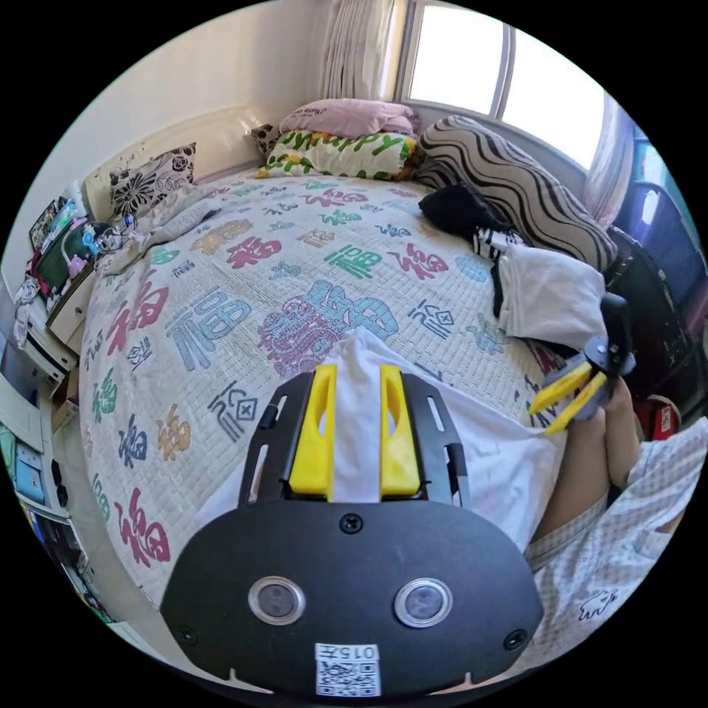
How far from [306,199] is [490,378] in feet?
2.459

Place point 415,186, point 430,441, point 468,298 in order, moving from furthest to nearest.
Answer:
point 415,186, point 468,298, point 430,441

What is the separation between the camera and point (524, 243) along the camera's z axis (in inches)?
19.49

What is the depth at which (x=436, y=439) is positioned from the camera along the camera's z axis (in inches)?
2.93

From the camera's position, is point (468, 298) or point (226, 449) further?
point (468, 298)

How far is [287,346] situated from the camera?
0.270 meters

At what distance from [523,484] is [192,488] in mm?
413

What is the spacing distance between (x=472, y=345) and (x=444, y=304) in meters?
0.091

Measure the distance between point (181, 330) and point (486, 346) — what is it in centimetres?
51.4

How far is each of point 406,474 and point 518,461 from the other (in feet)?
0.834

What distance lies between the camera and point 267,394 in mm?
232

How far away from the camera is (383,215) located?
1.666 ft

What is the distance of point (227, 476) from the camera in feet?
0.598

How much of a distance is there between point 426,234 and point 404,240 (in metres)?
0.086

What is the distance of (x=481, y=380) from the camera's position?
0.264 m

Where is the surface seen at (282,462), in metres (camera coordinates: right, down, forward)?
(-0.027, 0.037, 0.066)

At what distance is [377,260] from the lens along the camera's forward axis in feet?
1.255

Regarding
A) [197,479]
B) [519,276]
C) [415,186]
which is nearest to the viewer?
[197,479]

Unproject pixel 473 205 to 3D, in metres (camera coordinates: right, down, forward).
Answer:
(0.308, -0.408, 0.405)

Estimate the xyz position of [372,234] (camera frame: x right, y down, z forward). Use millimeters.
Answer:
(35, -298, 440)

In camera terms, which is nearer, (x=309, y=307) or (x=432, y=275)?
(x=309, y=307)

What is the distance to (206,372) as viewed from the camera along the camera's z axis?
240 millimetres

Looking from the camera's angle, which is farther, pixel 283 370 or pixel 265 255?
pixel 265 255
